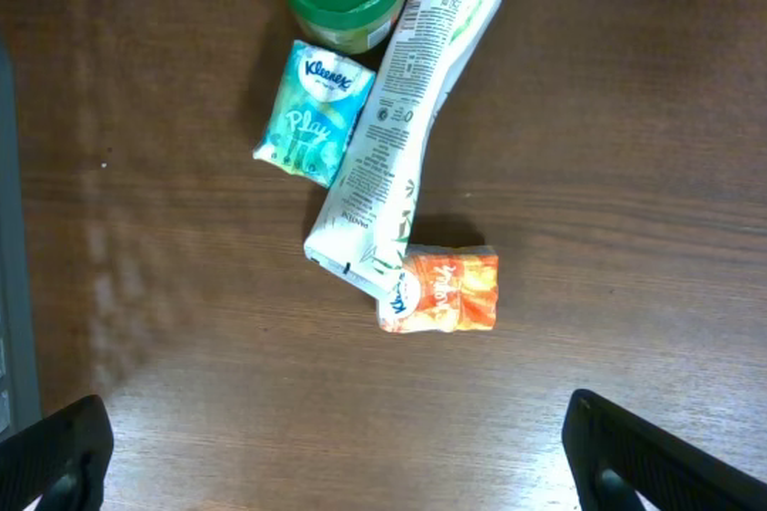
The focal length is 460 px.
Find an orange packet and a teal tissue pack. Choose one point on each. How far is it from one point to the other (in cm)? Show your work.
Orange packet: at (442, 291), depth ~ 29.1 cm
Teal tissue pack: at (314, 125), depth ~ 26.9 cm
Difference in the image plane ~ 12.6 cm
Depth difference = 29.1 - 26.9 = 2.2 cm
Straight-line distance = sqrt(difference in the image plane**2 + depth difference**2) = sqrt(12.6**2 + 2.2**2) = 12.8 cm
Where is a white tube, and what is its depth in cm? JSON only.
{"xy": [394, 156], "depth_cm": 25.6}
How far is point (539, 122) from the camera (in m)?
0.292
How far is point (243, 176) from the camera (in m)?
0.312
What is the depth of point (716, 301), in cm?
30.5
